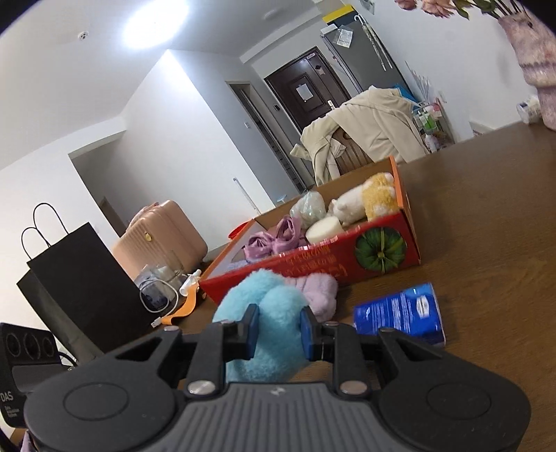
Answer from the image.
measured depth of the black paper bag @ (80, 285): 18 inches
deeper of the pink suitcase @ (163, 236) and the box @ (313, 264): the pink suitcase
distance camera to the blue packet @ (400, 313): 7 inches
nearer to lens (pixel (221, 299) / pixel (446, 66)): pixel (221, 299)
pixel (337, 300) range from camera: 11 inches
lens-to-pixel (392, 67) distance: 80 inches
pixel (136, 281) z-depth: 26 inches
